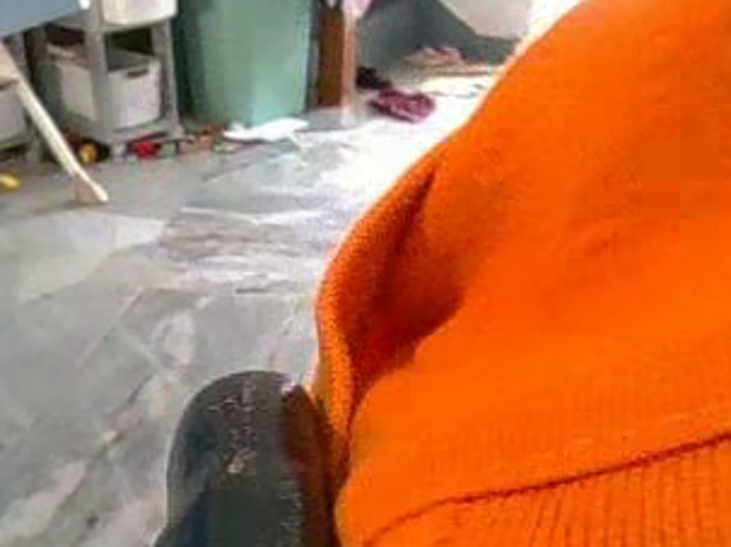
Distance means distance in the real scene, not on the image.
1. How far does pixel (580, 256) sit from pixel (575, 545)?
1 inch
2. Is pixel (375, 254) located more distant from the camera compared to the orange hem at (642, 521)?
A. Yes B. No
A. Yes
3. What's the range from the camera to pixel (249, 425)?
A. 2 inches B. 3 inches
B. 3 inches
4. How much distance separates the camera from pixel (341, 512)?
3 inches
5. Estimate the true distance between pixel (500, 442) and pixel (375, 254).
1 inch
